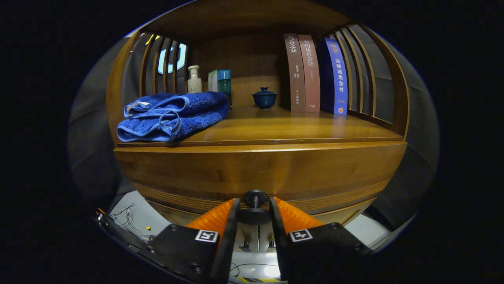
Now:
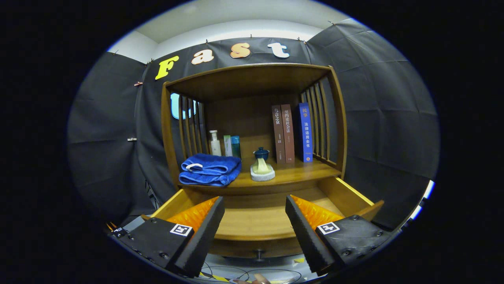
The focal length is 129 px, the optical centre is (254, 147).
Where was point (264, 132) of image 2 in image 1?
[271, 73]
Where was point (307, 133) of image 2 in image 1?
[340, 72]
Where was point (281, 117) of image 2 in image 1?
[299, 46]
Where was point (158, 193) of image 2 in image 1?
hidden
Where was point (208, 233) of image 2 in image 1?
on the gripper
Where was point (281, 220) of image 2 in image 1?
hidden
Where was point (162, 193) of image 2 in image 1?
hidden
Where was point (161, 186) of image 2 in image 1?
hidden
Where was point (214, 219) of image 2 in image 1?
on the gripper
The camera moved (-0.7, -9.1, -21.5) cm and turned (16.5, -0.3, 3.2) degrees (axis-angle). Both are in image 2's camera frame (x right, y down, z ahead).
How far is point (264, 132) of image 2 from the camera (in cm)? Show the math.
Match in image 1: (271, 73)
Lens distortion: too large to triangulate
Depth ≈ 66.7 cm
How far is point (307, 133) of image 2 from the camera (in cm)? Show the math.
Match in image 1: (340, 72)
Lens distortion: too large to triangulate
Depth ≈ 47.0 cm
